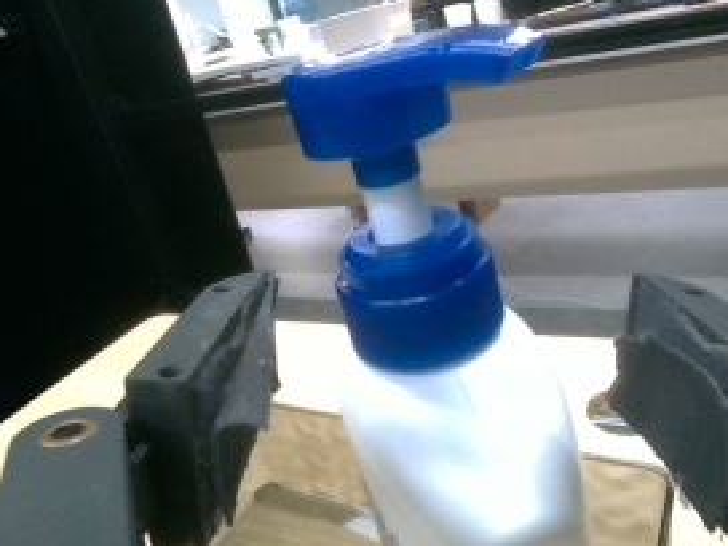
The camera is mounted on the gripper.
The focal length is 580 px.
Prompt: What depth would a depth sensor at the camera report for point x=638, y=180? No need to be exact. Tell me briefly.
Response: 1.5 m, roughly.

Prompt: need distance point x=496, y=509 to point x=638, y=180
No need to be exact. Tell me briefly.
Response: About 1.5 m apart.

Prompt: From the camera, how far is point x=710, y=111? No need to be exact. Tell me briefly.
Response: Approximately 1.3 m.

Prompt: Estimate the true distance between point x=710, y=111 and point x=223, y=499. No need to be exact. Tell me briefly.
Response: They're about 1.5 m apart.

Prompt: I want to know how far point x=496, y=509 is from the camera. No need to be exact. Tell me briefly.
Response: Roughly 0.1 m from the viewpoint.

